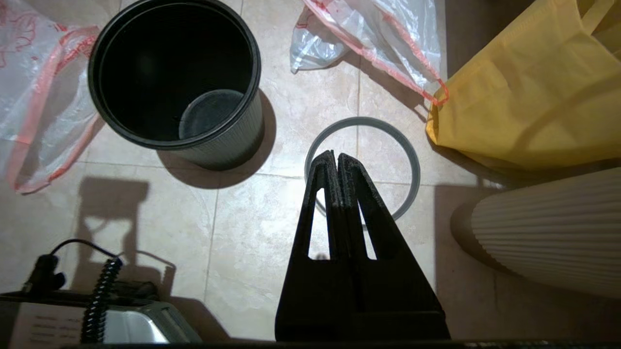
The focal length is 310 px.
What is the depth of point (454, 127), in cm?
62.8
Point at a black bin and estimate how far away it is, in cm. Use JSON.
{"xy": [146, 58], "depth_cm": 54.3}
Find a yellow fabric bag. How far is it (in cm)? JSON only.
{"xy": [523, 87], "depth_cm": 47.6}
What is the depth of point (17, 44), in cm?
63.0
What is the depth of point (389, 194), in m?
0.698
